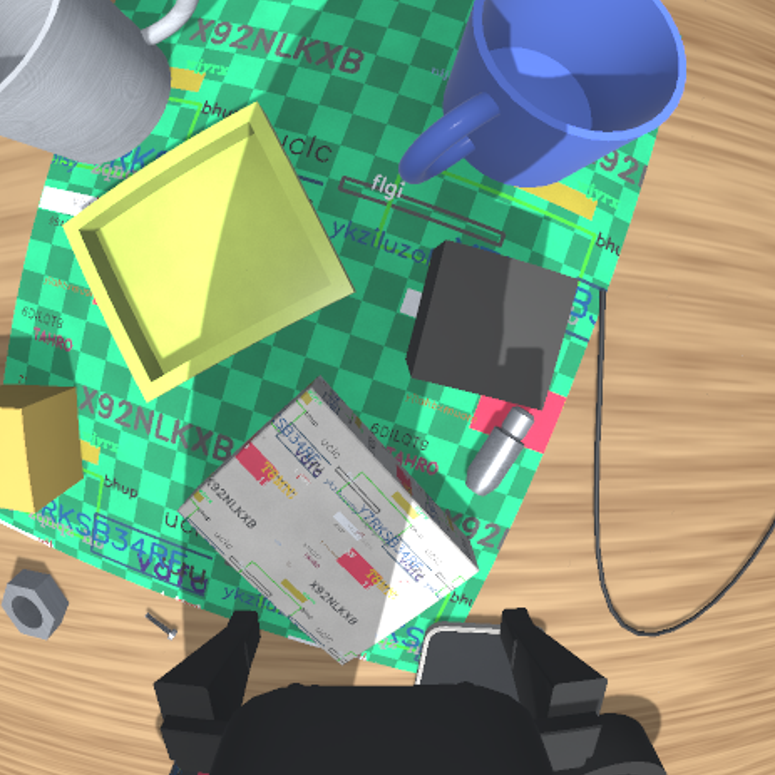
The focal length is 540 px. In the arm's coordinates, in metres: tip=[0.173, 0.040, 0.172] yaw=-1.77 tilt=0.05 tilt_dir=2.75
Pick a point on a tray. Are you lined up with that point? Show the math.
Tray: pixel (206, 253)
Going straight down, the gripper lands at: (381, 520)
Gap right in the picture: about -0.081 m
Gap up in the picture: about 0.120 m
Picture right, in the arm's axes = (cos(yaw), sin(yaw)) = (cos(-1.77), sin(-1.77)) = (-0.198, -0.980)
Picture up, in the arm's axes = (-sin(yaw), cos(yaw)) = (0.980, -0.198)
Move = gap right * picture right + gap up * picture up = -0.081 * (-0.198, -0.980) + 0.120 * (0.980, -0.198) = (0.134, 0.056) m
Target = tip + move = (0.173, 0.040) + (0.134, 0.056) = (0.307, 0.096) m
Length of the move = sqrt(0.134^2 + 0.056^2) = 0.145 m
Lined up (within 0.02 m)? 0.145 >= 0.02, so no
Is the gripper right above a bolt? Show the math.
Bolt: pixel (161, 626)
Going straight down, the gripper lands at: (381, 520)
Gap right in the picture: about -0.132 m
Gap up in the picture: about -0.088 m
Picture right, in the arm's axes = (cos(yaw), sin(yaw)) = (cos(-1.77), sin(-1.77)) = (-0.198, -0.980)
Picture up, in the arm's axes = (-sin(yaw), cos(yaw)) = (0.980, -0.198)
Move = gap right * picture right + gap up * picture up = -0.132 * (-0.198, -0.980) + (-0.088) * (0.980, -0.198) = (-0.060, 0.147) m
Target = tip + move = (0.173, 0.040) + (-0.060, 0.147) = (0.113, 0.187) m
Length of the move = sqrt((-0.060)^2 + 0.147^2) = 0.159 m
Lined up (within 0.02 m)? 0.159 >= 0.02, so no
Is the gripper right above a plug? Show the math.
Plug: pixel (499, 452)
Going straight down, the gripper lands at: (381, 520)
Gap right in the picture: about 0.056 m
Gap up in the picture: about 0.026 m
Picture right, in the arm's axes = (cos(yaw), sin(yaw)) = (cos(-1.77), sin(-1.77)) = (-0.198, -0.980)
Picture up, in the arm's axes = (-sin(yaw), cos(yaw)) = (0.980, -0.198)
Move = gap right * picture right + gap up * picture up = 0.056 * (-0.198, -0.980) + 0.026 * (0.980, -0.198) = (0.014, -0.060) m
Target = tip + move = (0.173, 0.040) + (0.014, -0.060) = (0.187, -0.020) m
Length of the move = sqrt(0.014^2 + (-0.060)^2) = 0.062 m
Lined up (within 0.02 m)? 0.062 >= 0.02, so no
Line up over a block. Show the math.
Block: pixel (489, 325)
Going straight down, the gripper lands at: (381, 520)
Gap right in the picture: about 0.042 m
Gap up in the picture: about 0.087 m
Picture right, in the arm's axes = (cos(yaw), sin(yaw)) = (cos(-1.77), sin(-1.77)) = (-0.198, -0.980)
Picture up, in the arm's axes = (-sin(yaw), cos(yaw)) = (0.980, -0.198)
Move = gap right * picture right + gap up * picture up = 0.042 * (-0.198, -0.980) + 0.087 * (0.980, -0.198) = (0.077, -0.058) m
Target = tip + move = (0.173, 0.040) + (0.077, -0.058) = (0.250, -0.018) m
Length of the move = sqrt(0.077^2 + (-0.058)^2) = 0.096 m
Lined up before the move (within 0.02 m)? 0.096 >= 0.02, so no
